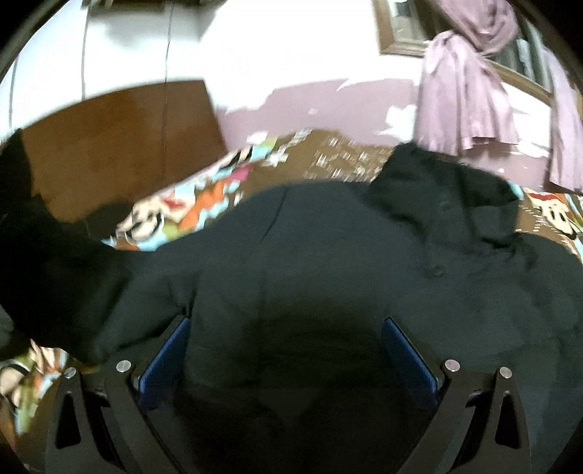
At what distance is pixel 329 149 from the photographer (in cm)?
58.4

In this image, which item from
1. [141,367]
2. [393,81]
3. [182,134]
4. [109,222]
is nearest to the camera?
[141,367]

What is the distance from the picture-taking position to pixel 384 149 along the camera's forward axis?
0.690 metres

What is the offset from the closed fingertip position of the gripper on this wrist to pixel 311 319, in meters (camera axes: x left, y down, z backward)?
(-0.016, 0.012, -0.030)

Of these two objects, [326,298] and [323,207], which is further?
[323,207]

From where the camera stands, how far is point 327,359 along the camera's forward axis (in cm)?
13.6

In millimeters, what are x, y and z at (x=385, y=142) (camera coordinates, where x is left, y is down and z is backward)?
(-409, -465, -795)

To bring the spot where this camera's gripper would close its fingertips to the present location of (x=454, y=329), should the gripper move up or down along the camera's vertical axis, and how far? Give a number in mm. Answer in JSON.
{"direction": "down", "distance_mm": 29}

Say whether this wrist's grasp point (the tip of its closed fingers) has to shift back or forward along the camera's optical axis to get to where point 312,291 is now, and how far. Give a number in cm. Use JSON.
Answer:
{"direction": "forward", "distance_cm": 4.3}

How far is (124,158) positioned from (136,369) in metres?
0.857

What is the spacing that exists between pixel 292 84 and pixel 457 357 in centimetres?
107.3

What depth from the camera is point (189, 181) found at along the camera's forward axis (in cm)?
90.3

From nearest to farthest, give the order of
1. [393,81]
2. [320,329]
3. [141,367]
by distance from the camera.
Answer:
[141,367] → [320,329] → [393,81]

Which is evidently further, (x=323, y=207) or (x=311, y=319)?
(x=323, y=207)

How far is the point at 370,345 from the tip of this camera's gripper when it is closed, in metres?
0.065

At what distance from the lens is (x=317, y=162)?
558mm

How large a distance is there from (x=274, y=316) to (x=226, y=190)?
19.62 inches

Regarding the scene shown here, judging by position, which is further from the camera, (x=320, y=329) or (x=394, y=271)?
(x=394, y=271)

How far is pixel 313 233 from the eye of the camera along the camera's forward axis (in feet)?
0.727

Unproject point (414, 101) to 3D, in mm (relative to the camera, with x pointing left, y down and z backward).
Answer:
(-503, -603, -630)

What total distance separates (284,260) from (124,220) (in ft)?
1.789

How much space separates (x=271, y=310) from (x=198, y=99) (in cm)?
112.0

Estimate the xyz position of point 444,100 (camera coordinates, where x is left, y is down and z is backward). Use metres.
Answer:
(-0.573, -0.558, -0.520)

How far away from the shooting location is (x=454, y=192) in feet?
0.793

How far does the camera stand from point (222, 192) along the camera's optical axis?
575 millimetres

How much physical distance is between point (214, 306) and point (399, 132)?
93.9cm

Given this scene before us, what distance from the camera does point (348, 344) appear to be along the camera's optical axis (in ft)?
0.470
